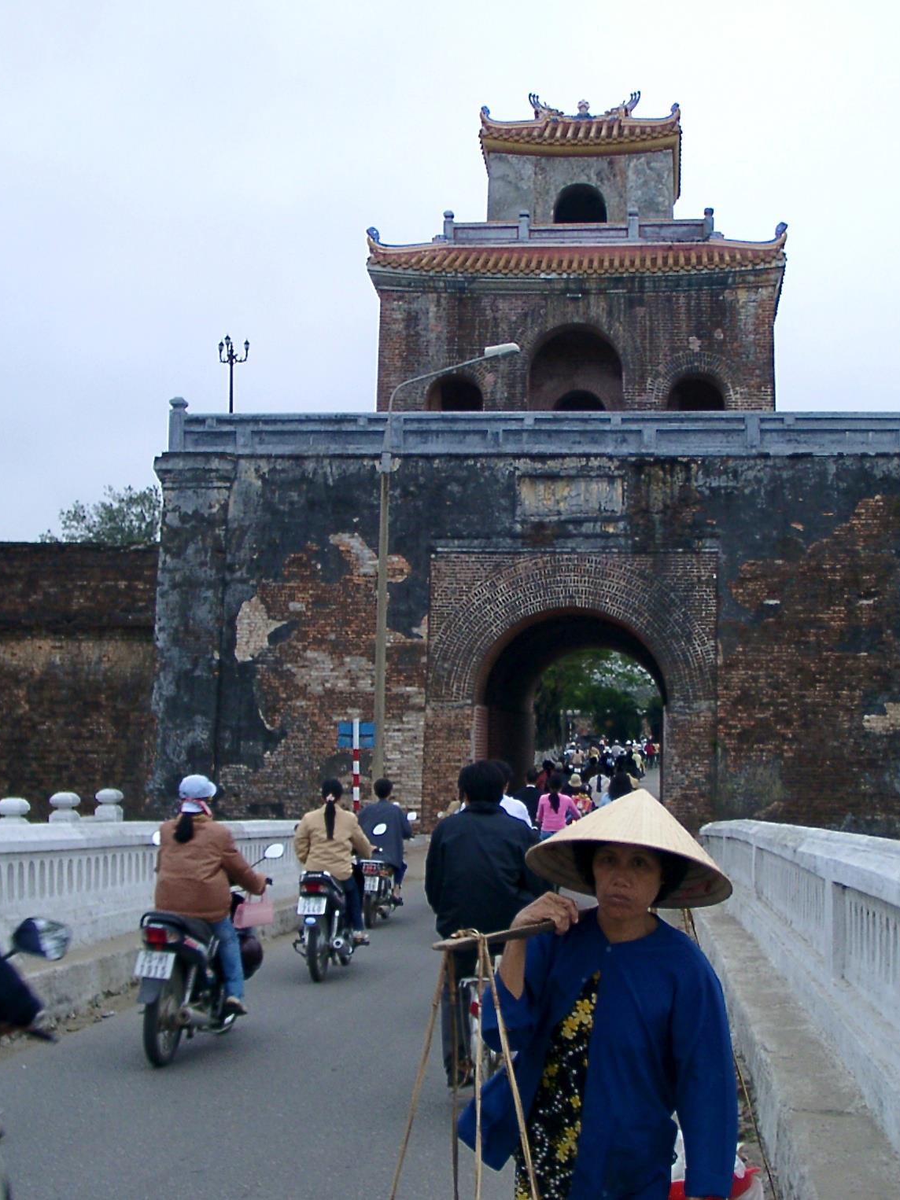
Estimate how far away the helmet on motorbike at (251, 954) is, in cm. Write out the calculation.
Edges: (246, 929), (251, 977)
Real size ≈ 26.1 cm
Size in pixels = √((251 − 246)² + (977 − 929)²) = 48 px
Focal length ≈ 1470 px
Depth = focal length × real size ÷ size in pixels = 1470 × 26.1 ÷ 48 = 799.3 cm
